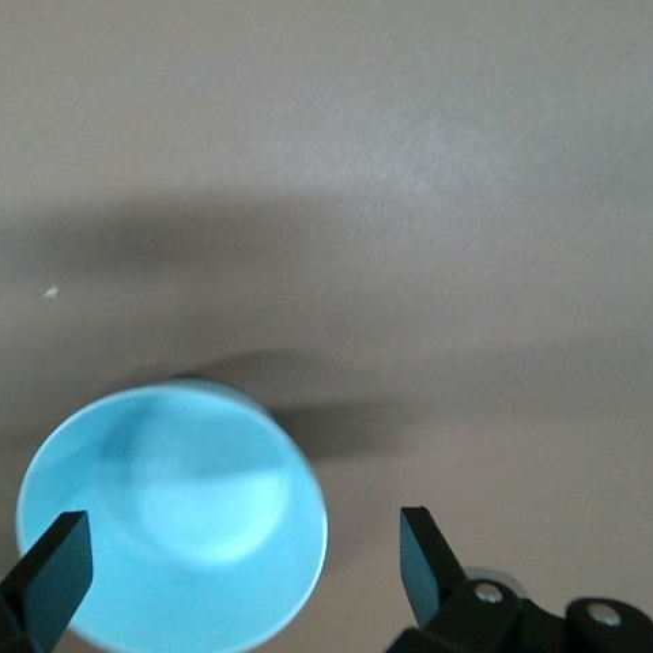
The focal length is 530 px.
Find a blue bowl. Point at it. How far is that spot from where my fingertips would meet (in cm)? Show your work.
Where the fingertips would meet: pixel (246, 520), depth: about 16.4 cm
Blue bowl: pixel (200, 497), depth: about 25.4 cm
Forward = object depth - fingertip depth = 25.4 - 16.4 = 9.0 cm
Right of the fingertips: about -2.8 cm
Down from the fingertips: about 2.2 cm
Total distance = sqrt(forward^2 + right^2 + down^2) = sqrt(9.0^2 + (-2.8)^2 + 2.2^2) = 9.7 cm
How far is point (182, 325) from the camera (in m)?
0.236
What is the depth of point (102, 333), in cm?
23.7
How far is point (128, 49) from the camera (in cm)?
21.2
